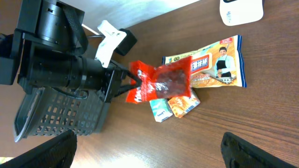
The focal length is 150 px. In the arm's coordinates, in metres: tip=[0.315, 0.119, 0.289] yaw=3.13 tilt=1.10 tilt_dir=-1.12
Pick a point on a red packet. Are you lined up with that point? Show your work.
Red packet: pixel (160, 84)
Where the gripper would land if it went straight down: (249, 156)
Gap right in the image ~ -0.101 m
Gap up in the image ~ 0.137 m
Image right, in the arm's axes = (cos(yaw), sin(yaw)) = (cos(3.13), sin(3.13)) = (-1.000, 0.012)
Image up, in the arm's axes = (-sin(yaw), cos(yaw)) = (-0.012, -1.000)
Move = gap right * image right + gap up * image up = -0.101 * (-1.000, 0.012) + 0.137 * (-0.012, -1.000) = (0.099, -0.138) m
Target = tip + move = (0.315, 0.119) + (0.099, -0.138) = (0.414, -0.019) m
Length of the move = sqrt(0.099**2 + (-0.138)**2) = 0.170 m
Lined up (within 0.02 m)? 0.170 >= 0.02, so no
